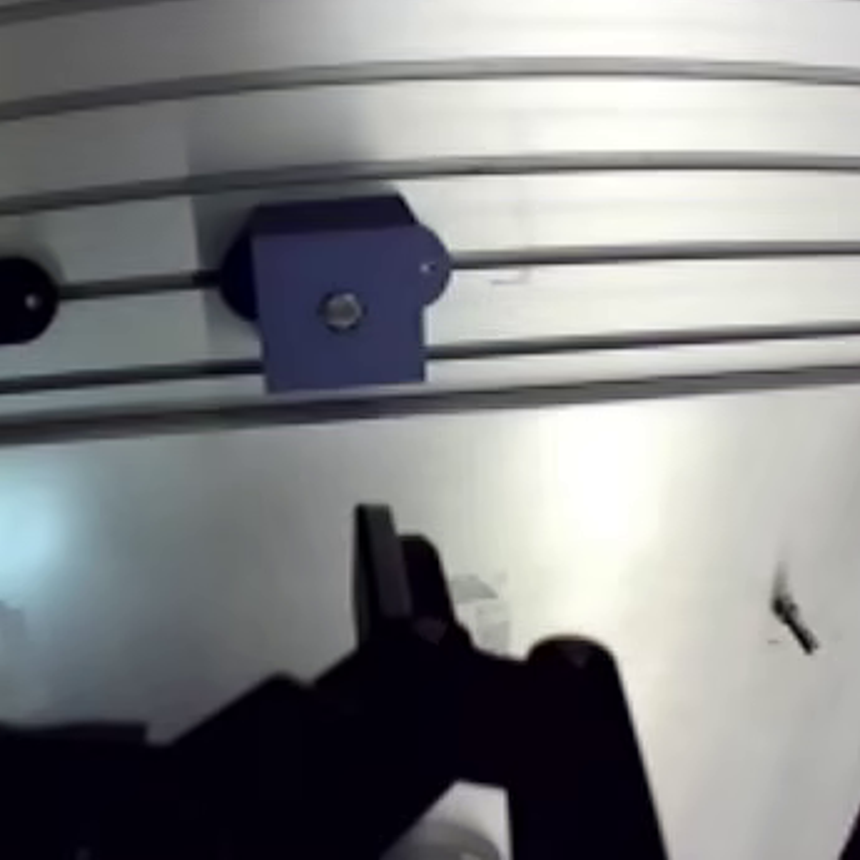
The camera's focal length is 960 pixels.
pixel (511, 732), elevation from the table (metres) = 0.38
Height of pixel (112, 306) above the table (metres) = 0.00
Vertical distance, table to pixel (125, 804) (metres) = 0.41
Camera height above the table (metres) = 0.48
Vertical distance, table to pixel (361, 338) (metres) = 0.07
